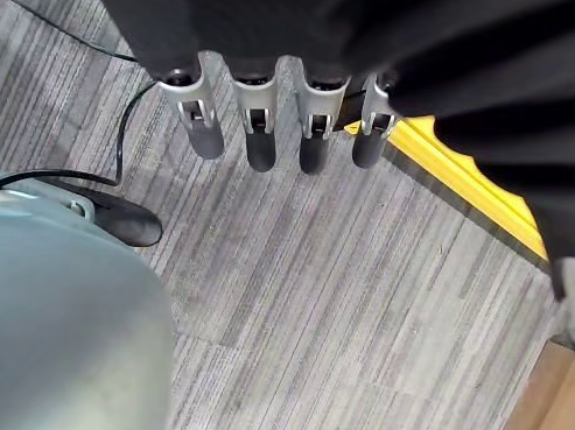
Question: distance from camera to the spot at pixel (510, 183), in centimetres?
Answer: Approx. 10.2 centimetres

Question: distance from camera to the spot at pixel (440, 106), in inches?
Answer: Approx. 3.0 inches

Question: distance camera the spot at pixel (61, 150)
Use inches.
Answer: Approx. 21.8 inches

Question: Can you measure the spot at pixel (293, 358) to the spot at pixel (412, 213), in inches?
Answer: Approx. 16.0 inches

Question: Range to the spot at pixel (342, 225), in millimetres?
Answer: Approx. 737 millimetres

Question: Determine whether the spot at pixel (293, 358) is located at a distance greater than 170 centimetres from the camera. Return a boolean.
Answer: False

